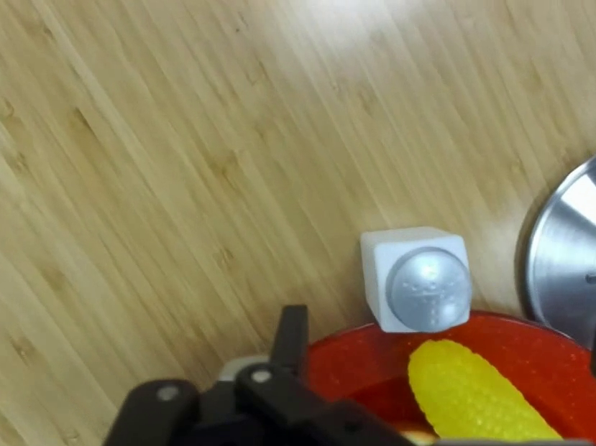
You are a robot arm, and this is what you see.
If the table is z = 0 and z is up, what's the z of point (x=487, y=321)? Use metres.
0.019
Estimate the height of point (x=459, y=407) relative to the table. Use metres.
0.046
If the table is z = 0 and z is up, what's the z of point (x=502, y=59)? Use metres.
0.000
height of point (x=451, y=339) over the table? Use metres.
0.018
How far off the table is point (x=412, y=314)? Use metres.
0.066
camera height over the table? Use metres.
0.246
